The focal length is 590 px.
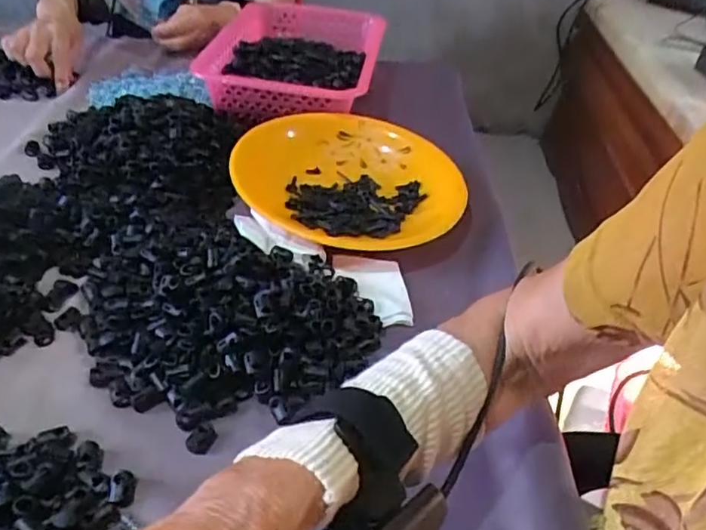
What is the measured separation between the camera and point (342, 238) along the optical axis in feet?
1.868

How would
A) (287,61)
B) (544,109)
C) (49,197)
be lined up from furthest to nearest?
(544,109)
(287,61)
(49,197)

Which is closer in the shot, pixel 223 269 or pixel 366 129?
pixel 223 269

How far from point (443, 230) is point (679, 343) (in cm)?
33.7

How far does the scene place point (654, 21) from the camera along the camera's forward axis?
1.356 meters

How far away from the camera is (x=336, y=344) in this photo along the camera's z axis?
46.8cm

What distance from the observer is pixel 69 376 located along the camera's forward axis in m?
0.440

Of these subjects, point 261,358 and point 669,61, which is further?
point 669,61

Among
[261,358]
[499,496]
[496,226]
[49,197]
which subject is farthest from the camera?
[496,226]

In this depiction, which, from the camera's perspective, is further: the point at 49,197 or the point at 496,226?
the point at 496,226

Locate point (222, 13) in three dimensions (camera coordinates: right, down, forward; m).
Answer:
(-0.210, -0.404, 0.949)

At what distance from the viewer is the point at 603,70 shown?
141.5 cm

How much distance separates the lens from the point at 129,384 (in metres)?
0.432

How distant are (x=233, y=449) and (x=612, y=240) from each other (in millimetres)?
281

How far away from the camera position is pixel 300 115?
0.708 metres

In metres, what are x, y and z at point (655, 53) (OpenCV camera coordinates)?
(0.622, -0.435, 1.232)

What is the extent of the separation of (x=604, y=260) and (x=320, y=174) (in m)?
0.424

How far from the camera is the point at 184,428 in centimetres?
41.5

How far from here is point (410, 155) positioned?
2.293ft

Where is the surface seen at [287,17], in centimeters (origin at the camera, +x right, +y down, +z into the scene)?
(-10.1, -38.1, 91.1)

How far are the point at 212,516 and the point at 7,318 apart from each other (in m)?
0.327

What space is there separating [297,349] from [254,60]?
1.571 feet
